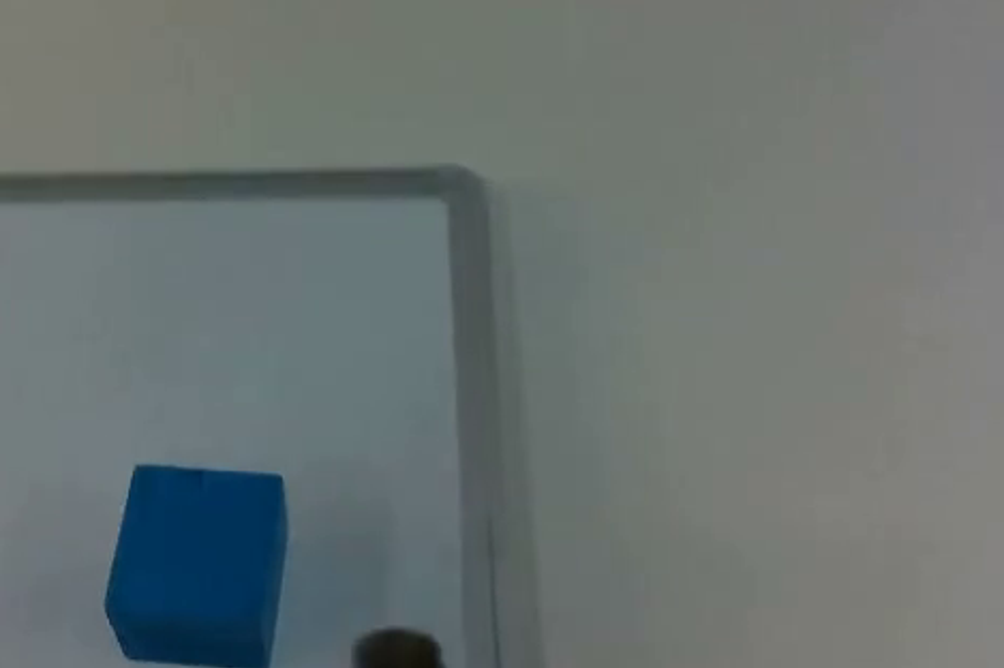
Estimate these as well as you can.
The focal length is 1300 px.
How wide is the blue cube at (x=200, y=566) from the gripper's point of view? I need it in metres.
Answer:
My estimate is 0.053 metres.
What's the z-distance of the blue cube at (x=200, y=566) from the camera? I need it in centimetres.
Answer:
40.2 centimetres, roughly.
